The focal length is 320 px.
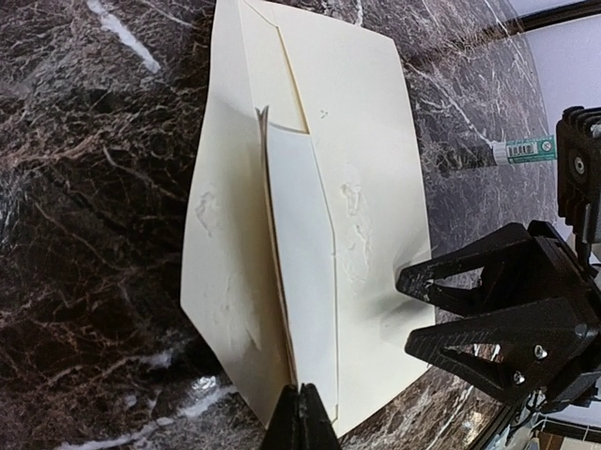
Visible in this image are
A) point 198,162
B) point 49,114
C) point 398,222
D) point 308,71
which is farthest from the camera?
point 398,222

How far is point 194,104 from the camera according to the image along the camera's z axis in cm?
10.6

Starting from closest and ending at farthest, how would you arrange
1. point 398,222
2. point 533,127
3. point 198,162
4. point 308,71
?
point 198,162 → point 308,71 → point 398,222 → point 533,127

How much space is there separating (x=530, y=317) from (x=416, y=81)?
0.16 m

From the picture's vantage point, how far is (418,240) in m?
0.18

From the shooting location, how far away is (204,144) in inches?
4.26

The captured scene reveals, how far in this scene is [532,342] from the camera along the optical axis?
105mm

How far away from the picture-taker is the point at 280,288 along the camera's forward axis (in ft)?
0.41

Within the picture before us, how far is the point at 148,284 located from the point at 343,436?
0.13m

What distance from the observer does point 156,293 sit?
0.10 meters

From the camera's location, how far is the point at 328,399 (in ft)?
0.46

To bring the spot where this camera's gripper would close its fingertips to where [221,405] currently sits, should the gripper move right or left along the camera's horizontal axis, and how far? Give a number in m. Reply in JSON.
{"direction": "left", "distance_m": 0.030}

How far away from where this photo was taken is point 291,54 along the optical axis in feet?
0.43

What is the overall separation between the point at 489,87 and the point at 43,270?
0.39 m

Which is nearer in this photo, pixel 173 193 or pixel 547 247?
pixel 173 193

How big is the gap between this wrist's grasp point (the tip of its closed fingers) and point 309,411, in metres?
0.02

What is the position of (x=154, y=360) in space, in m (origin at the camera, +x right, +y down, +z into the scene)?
(-0.047, 0.046, 0.097)

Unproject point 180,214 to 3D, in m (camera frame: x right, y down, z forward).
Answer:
(-0.038, -0.004, 0.104)

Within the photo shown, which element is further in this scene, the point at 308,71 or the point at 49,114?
the point at 308,71

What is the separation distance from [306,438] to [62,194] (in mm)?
96

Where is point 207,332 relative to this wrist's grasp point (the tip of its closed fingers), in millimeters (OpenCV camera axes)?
(-33, -16, 16)

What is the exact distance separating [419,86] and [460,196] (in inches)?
3.40

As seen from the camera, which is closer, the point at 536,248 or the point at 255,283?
the point at 255,283

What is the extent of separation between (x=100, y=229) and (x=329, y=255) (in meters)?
0.09

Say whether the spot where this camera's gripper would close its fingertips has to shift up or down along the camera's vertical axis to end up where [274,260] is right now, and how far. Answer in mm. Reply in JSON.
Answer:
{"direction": "up", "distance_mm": 41}

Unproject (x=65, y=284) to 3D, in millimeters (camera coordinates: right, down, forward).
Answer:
(-70, 18, 81)

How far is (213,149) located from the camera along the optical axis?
11.0 centimetres
